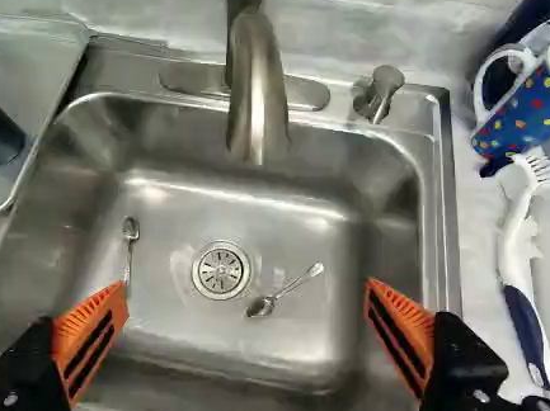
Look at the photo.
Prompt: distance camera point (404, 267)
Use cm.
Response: About 42.2 cm.

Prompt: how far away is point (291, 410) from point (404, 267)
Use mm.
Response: About 234 mm.

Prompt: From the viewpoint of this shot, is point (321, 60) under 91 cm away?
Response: Yes.

